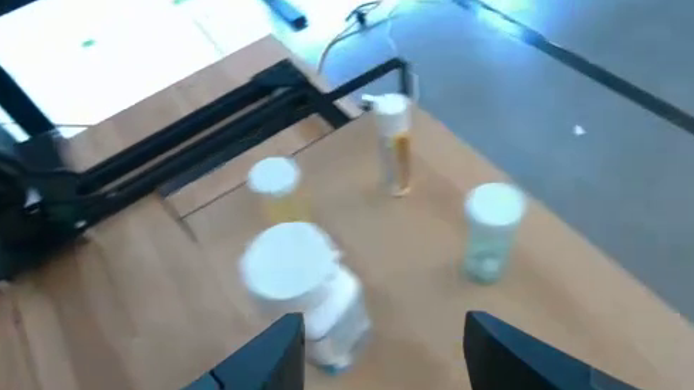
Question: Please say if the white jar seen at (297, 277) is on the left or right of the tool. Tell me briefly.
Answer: The white jar seen at (297, 277) lies to the gripper's left.

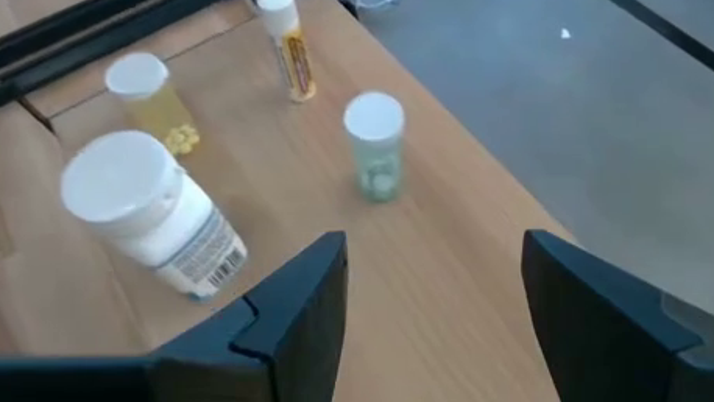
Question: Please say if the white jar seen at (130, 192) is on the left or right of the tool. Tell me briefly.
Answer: The white jar seen at (130, 192) lies to the gripper's left.

